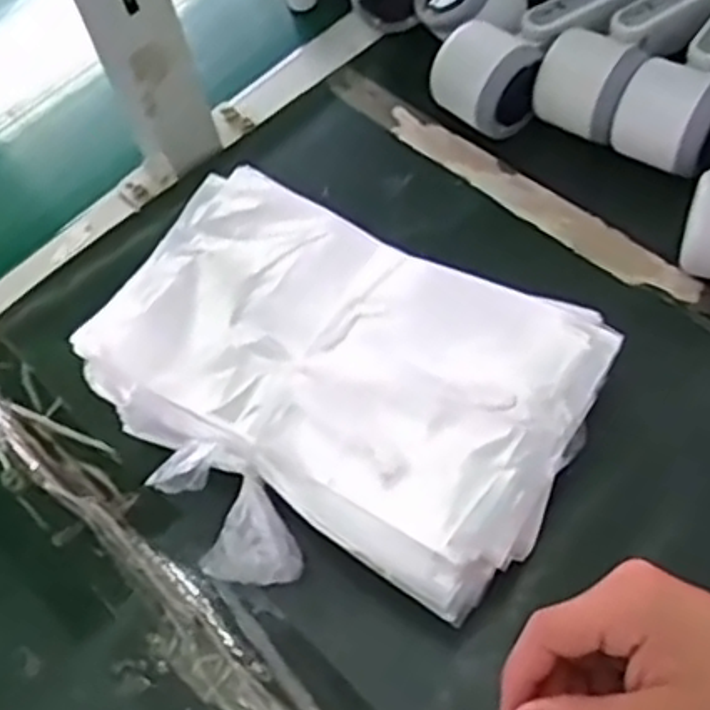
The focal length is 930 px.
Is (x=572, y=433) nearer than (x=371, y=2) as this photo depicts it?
Yes

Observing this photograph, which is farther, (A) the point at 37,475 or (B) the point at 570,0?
(B) the point at 570,0

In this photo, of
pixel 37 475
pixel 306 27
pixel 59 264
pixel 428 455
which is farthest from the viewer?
pixel 306 27

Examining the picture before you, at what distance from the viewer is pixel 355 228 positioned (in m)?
0.503

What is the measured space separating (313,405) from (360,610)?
10.3 cm

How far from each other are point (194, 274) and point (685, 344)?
0.890ft

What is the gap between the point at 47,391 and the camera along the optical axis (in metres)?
0.526

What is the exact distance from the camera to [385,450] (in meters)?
0.426

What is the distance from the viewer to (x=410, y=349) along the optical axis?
446mm

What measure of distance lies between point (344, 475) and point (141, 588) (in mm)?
128

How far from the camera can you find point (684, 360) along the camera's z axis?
0.518m

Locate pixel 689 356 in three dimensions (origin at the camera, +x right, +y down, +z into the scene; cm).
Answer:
(18.5, 0.1, 51.6)

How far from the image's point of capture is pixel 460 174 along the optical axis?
0.598m

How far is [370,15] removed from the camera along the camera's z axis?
0.646m

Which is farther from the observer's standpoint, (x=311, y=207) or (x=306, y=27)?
(x=306, y=27)

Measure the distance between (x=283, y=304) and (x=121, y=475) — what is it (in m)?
0.127

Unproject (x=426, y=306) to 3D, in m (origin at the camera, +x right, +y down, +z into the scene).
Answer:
(0.036, -0.024, 0.472)

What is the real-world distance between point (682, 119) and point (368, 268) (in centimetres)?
22.0

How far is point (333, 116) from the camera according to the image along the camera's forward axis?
63.4 cm

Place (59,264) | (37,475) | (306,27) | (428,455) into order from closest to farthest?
1. (428,455)
2. (37,475)
3. (59,264)
4. (306,27)

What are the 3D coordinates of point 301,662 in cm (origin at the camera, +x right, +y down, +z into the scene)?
(-2.5, 14.5, 43.8)

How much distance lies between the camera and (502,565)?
41.6 cm

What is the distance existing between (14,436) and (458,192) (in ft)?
0.991
